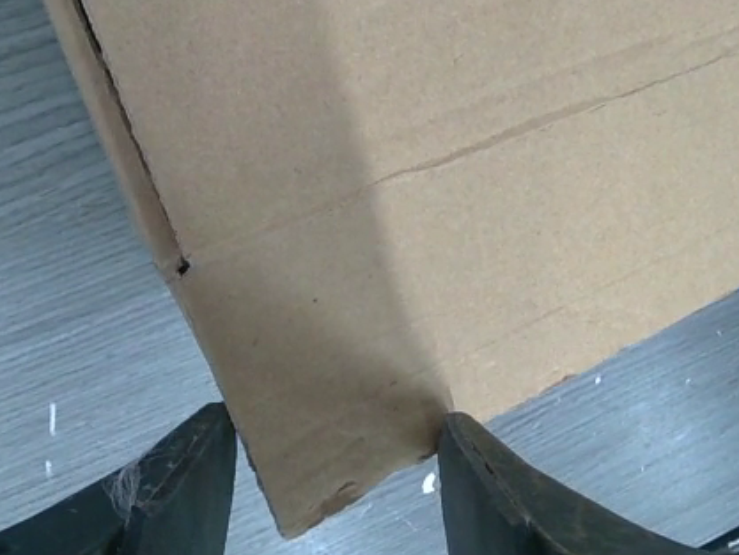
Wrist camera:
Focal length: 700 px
Question: Tell me if the surface at (x=658, y=387) is nearer to the camera than 0.2 m. Answer yes or no.
Answer: No

Question: nearer the camera? the surface at (x=62, y=82) or the surface at (x=68, y=477)
Answer: The nearer one is the surface at (x=62, y=82).

Question: How much further from the camera does the surface at (x=442, y=270) appear to be than the surface at (x=208, y=55), in m?
Answer: Close to 0.027 m.

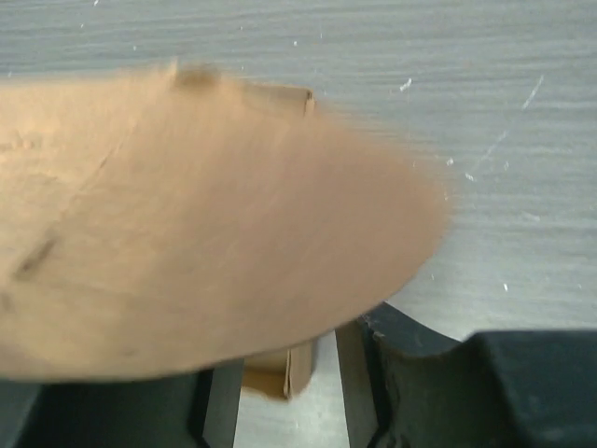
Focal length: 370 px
Question: Tell me if the surface at (x=581, y=199) is nearer to the camera than 0.2 m. Answer yes or no.
Answer: No

Question: nearer the camera? the surface at (x=312, y=419) or the surface at (x=250, y=23)
Answer: The nearer one is the surface at (x=312, y=419).

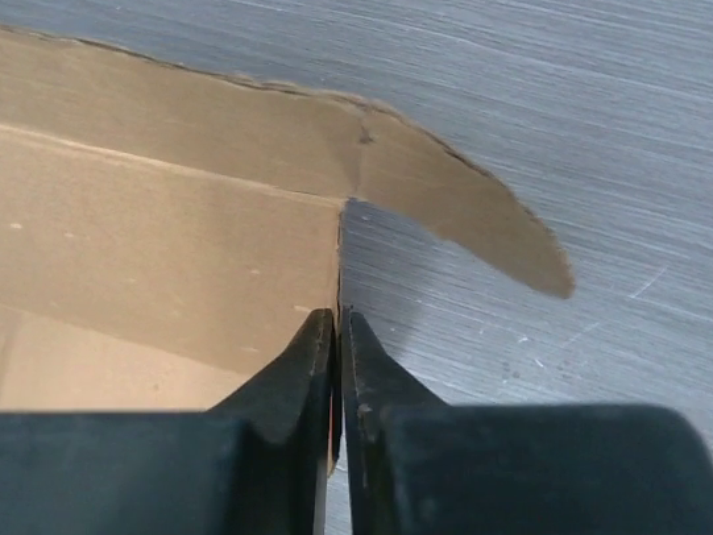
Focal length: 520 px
Question: Tell me if the surface at (x=232, y=407) is nearer to the camera than 0.18 m. Answer yes or no.
Answer: Yes

Question: nearer the camera? the surface at (x=598, y=509) or the surface at (x=277, y=66)
Answer: The nearer one is the surface at (x=598, y=509).

